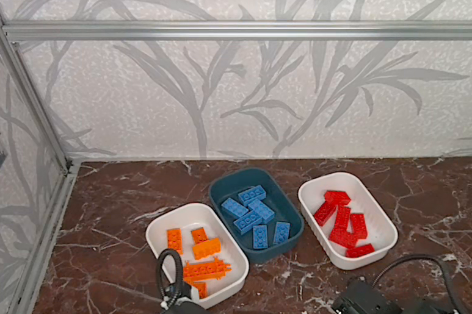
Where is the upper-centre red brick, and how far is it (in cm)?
(334, 202), 110.2 cm
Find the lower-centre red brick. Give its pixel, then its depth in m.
(341, 234), 1.058 m
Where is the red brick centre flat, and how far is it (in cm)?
(352, 248), 103.7 cm
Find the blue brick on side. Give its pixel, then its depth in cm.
(251, 194), 112.5 cm
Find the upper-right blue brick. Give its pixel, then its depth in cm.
(234, 207), 109.8 cm
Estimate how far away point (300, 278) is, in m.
1.005
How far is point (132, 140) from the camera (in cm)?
121.8
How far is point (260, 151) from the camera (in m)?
1.247
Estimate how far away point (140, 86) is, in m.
1.092
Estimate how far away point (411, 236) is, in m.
1.081
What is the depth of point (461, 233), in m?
1.087
